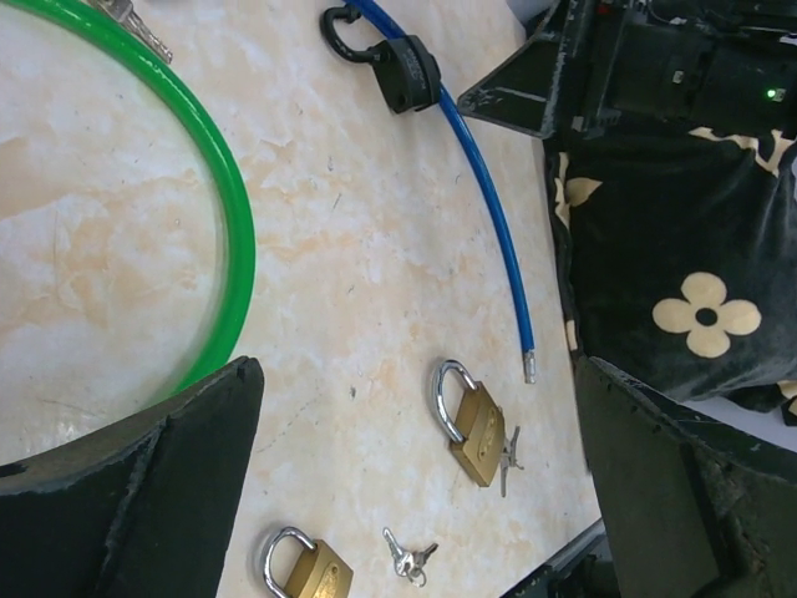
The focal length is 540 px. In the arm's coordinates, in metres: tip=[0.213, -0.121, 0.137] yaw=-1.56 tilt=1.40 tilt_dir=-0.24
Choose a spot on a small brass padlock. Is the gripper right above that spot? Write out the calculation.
Small brass padlock: pixel (319, 561)
Where the gripper would land: (155, 417)
Error right in the image ~ 0.092 m
Error up in the image ~ -0.056 m
Image right, in the arm's axes = (cos(yaw), sin(yaw)) = (cos(-1.56), sin(-1.56)) = (0.011, -1.000)
Image up, in the arm's axes = (-sin(yaw), cos(yaw)) = (1.000, 0.011)
Move = error right * image right + error up * image up = 0.092 * (0.011, -1.000) + (-0.056) * (1.000, 0.011) = (-0.055, -0.093) m
New position = tip + move = (0.213, -0.121) + (-0.055, -0.093) = (0.158, -0.214) m
Distance to move = sqrt((-0.055)**2 + (-0.093)**2) = 0.108 m
Lined up (within 0.02 m)? 0.108 >= 0.02, so no
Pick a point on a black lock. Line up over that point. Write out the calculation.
Black lock: pixel (400, 59)
Where the gripper would land: (155, 417)
Error right in the image ~ 0.120 m
Error up in the image ~ 0.281 m
Image right, in the arm's axes = (cos(yaw), sin(yaw)) = (cos(-1.56), sin(-1.56)) = (0.011, -1.000)
Image up, in the arm's axes = (-sin(yaw), cos(yaw)) = (1.000, 0.011)
Move = error right * image right + error up * image up = 0.120 * (0.011, -1.000) + 0.281 * (1.000, 0.011) = (0.282, -0.117) m
New position = tip + move = (0.213, -0.121) + (0.282, -0.117) = (0.495, -0.238) m
Distance to move = sqrt(0.282**2 + (-0.117)**2) = 0.305 m
Lined up before the move (within 0.02 m)? 0.305 >= 0.02, so no
